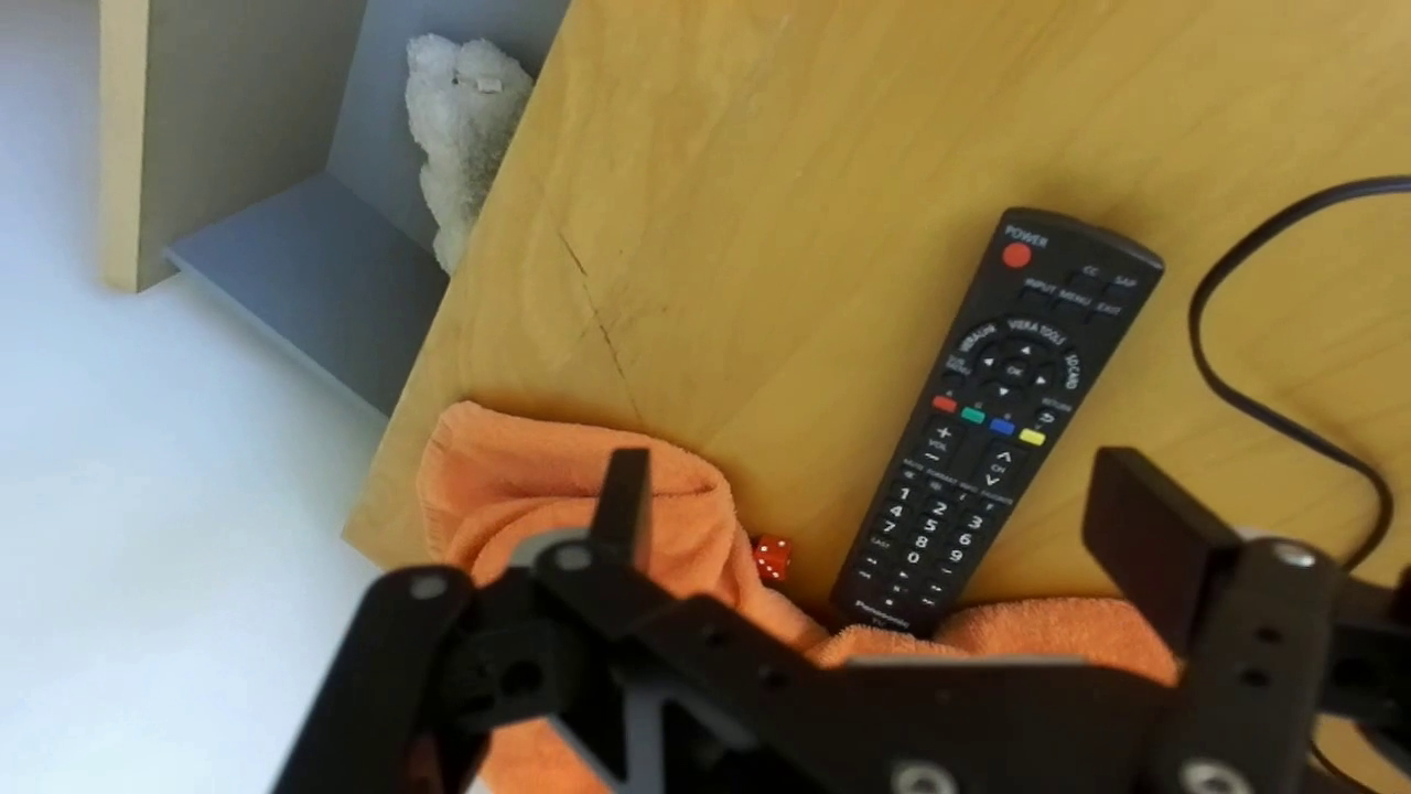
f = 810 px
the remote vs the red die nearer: The remote
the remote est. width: 0.049 meters
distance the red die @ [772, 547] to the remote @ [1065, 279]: 0.200 meters
